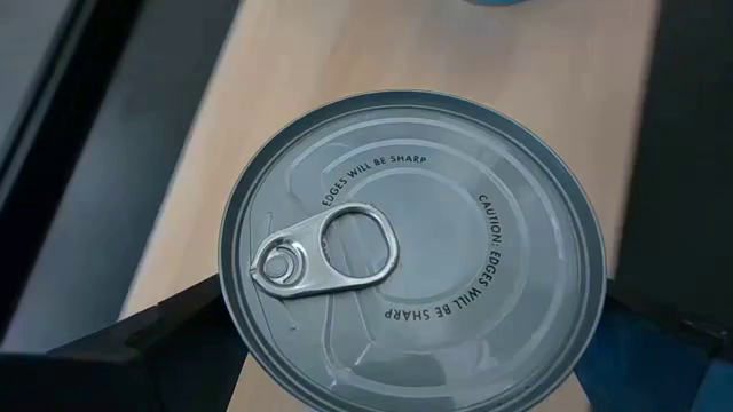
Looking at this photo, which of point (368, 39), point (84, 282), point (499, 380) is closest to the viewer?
point (499, 380)

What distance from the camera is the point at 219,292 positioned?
8.0 centimetres

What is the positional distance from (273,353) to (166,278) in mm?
118

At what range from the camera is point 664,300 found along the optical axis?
0.177 metres

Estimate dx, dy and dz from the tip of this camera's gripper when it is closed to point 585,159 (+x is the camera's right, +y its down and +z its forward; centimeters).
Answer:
(8.1, -4.0, 4.6)

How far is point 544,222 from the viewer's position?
8.2 centimetres

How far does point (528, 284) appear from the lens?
0.255 feet

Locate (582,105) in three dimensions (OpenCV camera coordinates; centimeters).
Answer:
(9.2, -4.5, 15.9)

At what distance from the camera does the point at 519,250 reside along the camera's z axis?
0.080 m

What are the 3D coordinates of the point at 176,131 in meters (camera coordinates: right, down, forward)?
(-0.120, -0.049, 0.230)

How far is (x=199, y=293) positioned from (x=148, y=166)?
18.4 centimetres

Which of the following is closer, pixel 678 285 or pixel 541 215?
pixel 541 215

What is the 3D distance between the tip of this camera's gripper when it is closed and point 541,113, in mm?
102

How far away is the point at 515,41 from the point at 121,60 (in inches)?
9.72

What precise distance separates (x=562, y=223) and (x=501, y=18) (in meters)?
0.129

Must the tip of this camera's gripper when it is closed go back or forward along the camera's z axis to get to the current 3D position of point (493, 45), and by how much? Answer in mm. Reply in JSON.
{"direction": "forward", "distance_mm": 59}

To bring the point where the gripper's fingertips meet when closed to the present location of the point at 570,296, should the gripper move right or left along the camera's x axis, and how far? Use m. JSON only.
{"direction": "right", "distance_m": 0.032}

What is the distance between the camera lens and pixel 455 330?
3.00 inches

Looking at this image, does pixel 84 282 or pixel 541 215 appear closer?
pixel 541 215

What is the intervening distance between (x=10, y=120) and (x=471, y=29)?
0.284m

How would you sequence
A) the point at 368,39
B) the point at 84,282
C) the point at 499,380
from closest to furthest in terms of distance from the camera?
the point at 499,380, the point at 368,39, the point at 84,282

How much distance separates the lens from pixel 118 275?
216 millimetres

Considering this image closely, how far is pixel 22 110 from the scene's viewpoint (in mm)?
234

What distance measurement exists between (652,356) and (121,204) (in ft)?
0.849

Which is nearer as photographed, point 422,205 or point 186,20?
point 422,205

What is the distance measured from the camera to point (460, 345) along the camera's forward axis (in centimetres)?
7.5

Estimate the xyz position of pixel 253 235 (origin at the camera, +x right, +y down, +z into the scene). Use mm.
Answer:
(-26, 6, 84)
